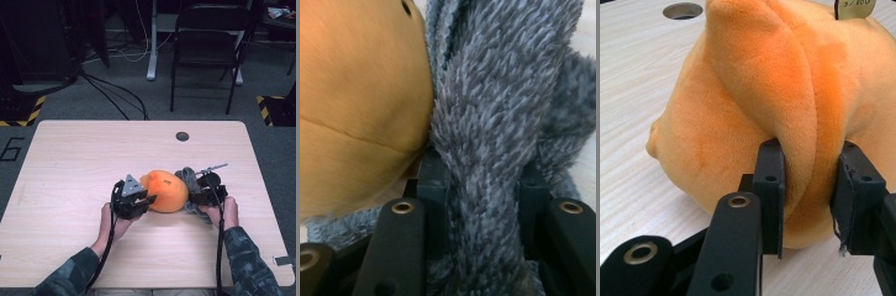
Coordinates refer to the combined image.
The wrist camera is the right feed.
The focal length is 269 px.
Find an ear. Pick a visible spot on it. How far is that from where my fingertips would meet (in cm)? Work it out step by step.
Where the fingertips would meet: at (806, 165), depth: about 11.4 cm
Ear: at (757, 68), depth: about 10.0 cm
Forward = object depth - fingertip depth = 10.0 - 11.4 = -1.4 cm
Right of the fingertips: about -2.0 cm
Down from the fingertips: about -3.7 cm
Straight-line distance = sqrt(forward^2 + right^2 + down^2) = sqrt((-1.4)^2 + (-2.0)^2 + (-3.7)^2) = 4.4 cm
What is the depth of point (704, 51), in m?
0.100
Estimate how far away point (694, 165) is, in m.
0.116
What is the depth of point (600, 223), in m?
0.161
